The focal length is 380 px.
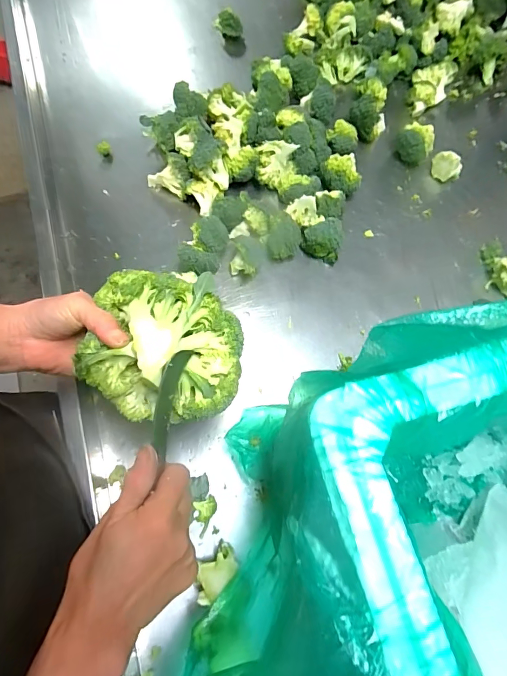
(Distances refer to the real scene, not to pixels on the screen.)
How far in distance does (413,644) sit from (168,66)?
1.613m

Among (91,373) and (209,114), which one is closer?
(91,373)

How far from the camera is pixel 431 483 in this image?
335 millimetres

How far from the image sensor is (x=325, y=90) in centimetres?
59.7

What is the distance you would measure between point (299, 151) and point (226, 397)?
1.354 ft

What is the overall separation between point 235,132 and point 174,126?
0.089 m

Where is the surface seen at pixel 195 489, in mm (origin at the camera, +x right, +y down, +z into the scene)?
(-64, 167, 425)

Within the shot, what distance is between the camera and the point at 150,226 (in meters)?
0.545

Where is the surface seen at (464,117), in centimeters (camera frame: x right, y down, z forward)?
(35.0, -36.7, 63.9)

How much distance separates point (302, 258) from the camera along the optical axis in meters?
0.538

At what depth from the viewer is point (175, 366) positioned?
30.1 centimetres

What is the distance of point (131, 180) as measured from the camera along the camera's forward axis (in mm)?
576

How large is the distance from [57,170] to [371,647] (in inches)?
26.99

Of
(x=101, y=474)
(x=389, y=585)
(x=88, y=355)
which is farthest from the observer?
(x=101, y=474)

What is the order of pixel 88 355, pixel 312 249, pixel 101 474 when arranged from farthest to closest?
pixel 312 249 > pixel 101 474 > pixel 88 355

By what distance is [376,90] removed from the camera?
0.606 metres

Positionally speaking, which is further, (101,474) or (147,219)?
(147,219)

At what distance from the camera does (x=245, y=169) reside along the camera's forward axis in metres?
0.542

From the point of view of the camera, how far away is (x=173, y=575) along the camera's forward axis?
0.276 metres

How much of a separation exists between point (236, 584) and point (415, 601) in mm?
235

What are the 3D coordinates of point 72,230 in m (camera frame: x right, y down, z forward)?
(-0.258, -0.154, 0.548)

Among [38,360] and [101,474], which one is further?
[101,474]

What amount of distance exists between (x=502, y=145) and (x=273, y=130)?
0.370m
